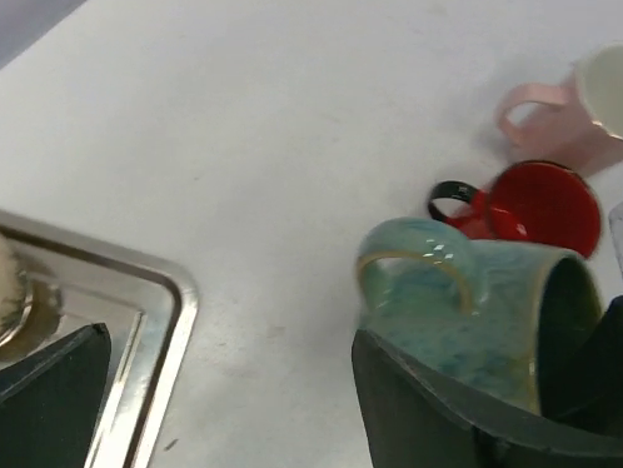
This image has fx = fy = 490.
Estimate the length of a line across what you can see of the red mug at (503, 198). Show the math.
True size ≈ 11.9 cm
Opposite edges: (436, 187), (599, 214)
Apparent size = √((599 - 436)² + (214 - 187)²) = 165 px
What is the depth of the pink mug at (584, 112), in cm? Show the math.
True size ≈ 7.4 cm
Opposite edges: (568, 77), (608, 165)
Apparent size = √((608 - 568)² + (165 - 77)²) = 97 px
Depth = focal length · true size / apparent size = 490 · 7.4 / 97 = 37.4 cm
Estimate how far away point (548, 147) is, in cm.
39.5
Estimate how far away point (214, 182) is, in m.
0.440
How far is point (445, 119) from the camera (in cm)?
46.4
